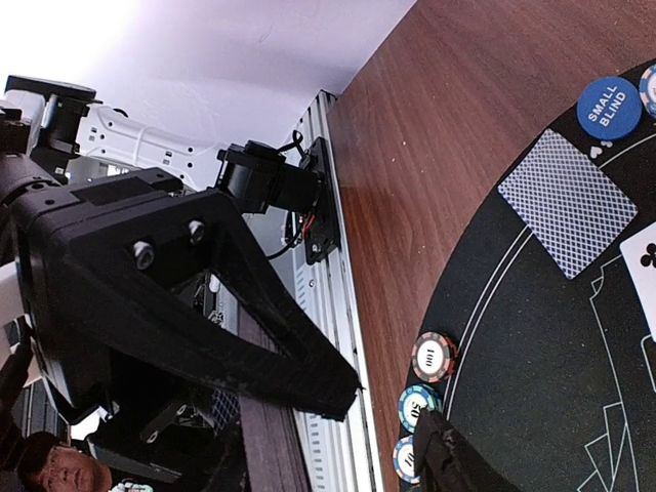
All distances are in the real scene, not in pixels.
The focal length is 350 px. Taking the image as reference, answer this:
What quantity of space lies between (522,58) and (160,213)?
0.30m

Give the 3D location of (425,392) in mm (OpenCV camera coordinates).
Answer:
(72, 116, 247)

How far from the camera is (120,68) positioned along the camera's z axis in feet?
1.57

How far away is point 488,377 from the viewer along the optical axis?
0.703 feet

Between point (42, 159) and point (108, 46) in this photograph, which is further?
point (108, 46)

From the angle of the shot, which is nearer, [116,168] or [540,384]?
[540,384]

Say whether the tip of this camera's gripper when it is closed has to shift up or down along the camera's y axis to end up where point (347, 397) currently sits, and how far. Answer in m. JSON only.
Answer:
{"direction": "up", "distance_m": 0.017}

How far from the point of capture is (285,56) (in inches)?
20.38

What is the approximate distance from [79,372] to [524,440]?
0.24 metres

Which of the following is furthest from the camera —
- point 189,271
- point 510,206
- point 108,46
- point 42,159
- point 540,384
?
point 108,46

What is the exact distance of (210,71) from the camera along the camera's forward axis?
523 millimetres

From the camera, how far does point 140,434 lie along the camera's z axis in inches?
4.14

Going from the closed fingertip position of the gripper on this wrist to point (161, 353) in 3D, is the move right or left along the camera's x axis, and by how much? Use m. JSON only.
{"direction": "left", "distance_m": 0.040}

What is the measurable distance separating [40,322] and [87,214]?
0.122 feet

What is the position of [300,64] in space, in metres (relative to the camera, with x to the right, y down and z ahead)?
(-0.054, -0.302, 0.533)

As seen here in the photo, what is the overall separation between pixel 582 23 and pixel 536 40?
46mm

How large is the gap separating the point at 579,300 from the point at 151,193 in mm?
224

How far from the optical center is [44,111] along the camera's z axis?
11.57 inches

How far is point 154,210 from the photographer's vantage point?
0.275 feet

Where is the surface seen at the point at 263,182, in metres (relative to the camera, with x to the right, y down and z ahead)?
(-0.084, -0.074, 0.418)

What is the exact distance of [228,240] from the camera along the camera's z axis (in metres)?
0.10

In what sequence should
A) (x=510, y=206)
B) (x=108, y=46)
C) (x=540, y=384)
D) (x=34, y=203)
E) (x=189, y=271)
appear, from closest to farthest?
(x=34, y=203) → (x=189, y=271) → (x=540, y=384) → (x=510, y=206) → (x=108, y=46)

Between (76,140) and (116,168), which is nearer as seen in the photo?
(76,140)

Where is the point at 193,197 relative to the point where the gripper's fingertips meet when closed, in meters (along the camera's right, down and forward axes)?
(-0.043, -0.068, 0.006)

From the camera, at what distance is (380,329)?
0.33 metres

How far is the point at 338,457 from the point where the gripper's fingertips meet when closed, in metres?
0.29

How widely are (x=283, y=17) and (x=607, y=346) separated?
56.2 cm
